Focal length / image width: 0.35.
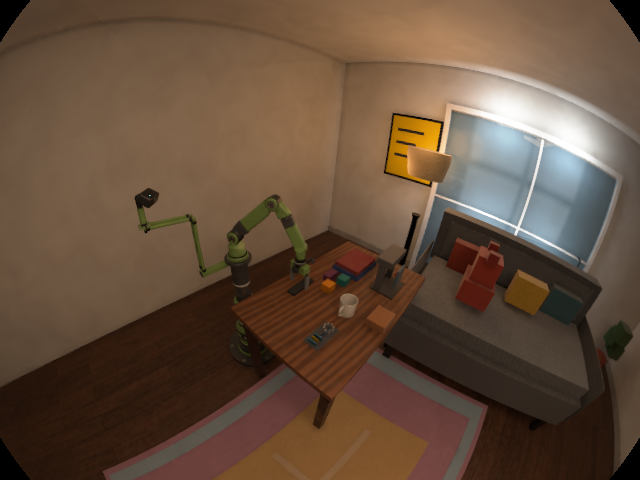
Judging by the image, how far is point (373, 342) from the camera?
3.274ft

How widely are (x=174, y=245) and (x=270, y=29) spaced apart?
2.29 meters

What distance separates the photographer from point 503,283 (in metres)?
1.62

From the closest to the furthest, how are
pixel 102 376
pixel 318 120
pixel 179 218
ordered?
1. pixel 179 218
2. pixel 102 376
3. pixel 318 120

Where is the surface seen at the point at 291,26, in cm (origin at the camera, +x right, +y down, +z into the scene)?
(-26.3, -196.8, 141.9)

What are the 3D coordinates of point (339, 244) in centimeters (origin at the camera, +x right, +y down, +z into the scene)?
(29.6, 6.8, 343.0)

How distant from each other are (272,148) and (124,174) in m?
1.55

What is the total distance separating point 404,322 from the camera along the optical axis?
146.8cm

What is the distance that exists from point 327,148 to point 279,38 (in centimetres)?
165.2

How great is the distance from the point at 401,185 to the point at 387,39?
1.78 m

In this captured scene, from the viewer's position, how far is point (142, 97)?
1.11m

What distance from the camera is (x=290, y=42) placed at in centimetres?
181.1

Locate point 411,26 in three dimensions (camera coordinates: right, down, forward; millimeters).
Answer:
(734, -1714, 1133)

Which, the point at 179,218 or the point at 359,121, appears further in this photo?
the point at 359,121

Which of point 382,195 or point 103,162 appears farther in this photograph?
point 382,195

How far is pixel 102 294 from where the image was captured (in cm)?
134.0

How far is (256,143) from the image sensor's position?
7.045 feet

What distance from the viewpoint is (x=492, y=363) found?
108.5cm

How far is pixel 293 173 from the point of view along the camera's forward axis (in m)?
2.73

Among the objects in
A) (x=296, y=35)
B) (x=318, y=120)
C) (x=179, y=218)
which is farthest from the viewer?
(x=318, y=120)

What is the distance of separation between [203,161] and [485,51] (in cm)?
273.3

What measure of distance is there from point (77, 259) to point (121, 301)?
0.62 m
